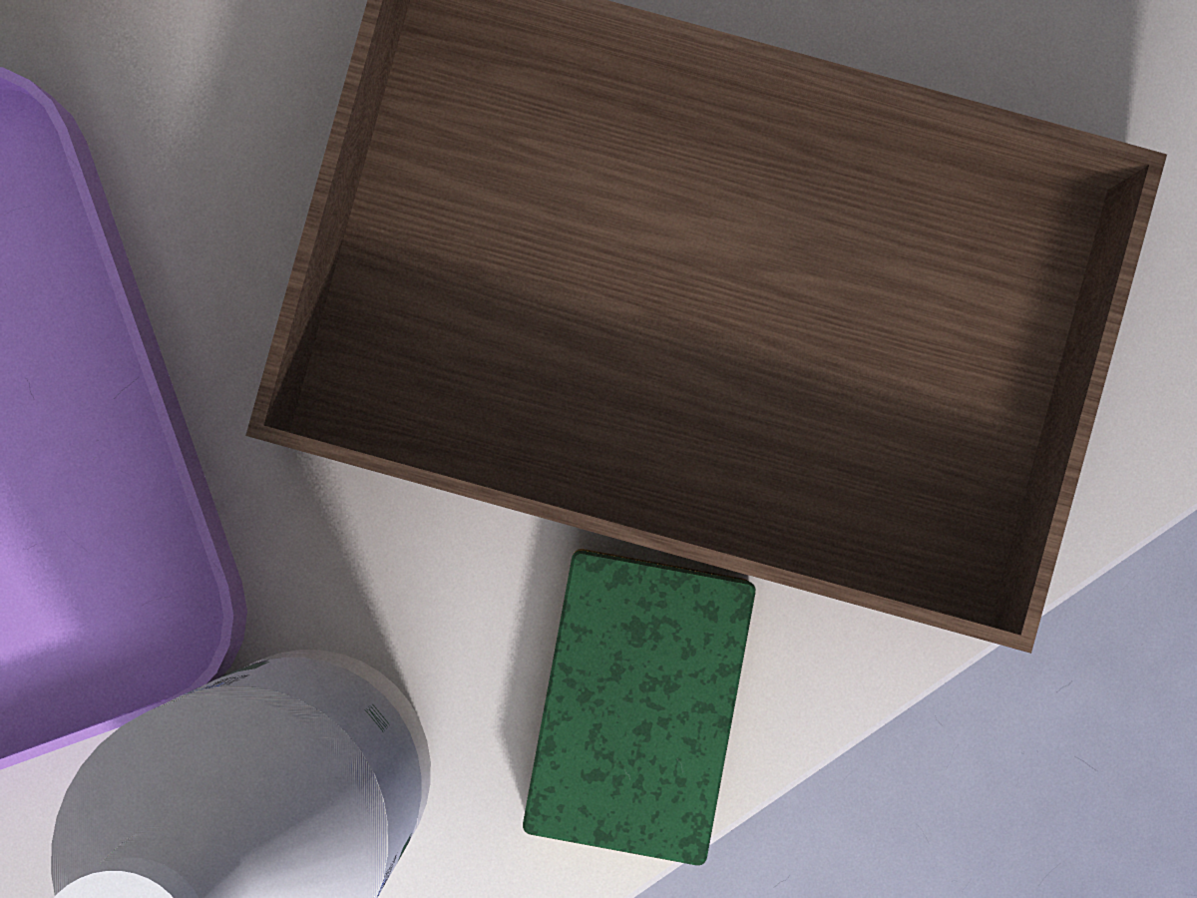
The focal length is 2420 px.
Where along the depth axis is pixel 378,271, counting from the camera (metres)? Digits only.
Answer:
0.753
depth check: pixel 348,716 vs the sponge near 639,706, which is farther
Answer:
sponge near 639,706
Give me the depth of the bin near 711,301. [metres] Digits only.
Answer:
0.753
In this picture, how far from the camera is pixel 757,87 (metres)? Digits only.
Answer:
0.743
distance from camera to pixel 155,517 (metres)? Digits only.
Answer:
0.752
